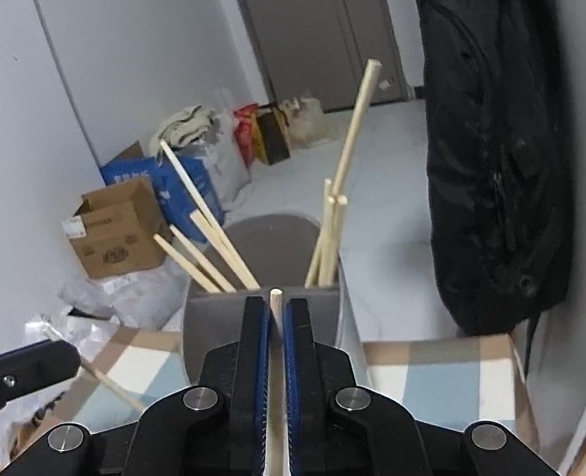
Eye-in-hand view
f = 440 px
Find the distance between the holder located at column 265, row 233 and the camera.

11.4 inches

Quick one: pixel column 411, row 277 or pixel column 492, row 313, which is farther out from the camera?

pixel column 411, row 277

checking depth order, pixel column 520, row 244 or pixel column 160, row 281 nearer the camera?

pixel column 520, row 244

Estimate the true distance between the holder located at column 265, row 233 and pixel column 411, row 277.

35.2 inches

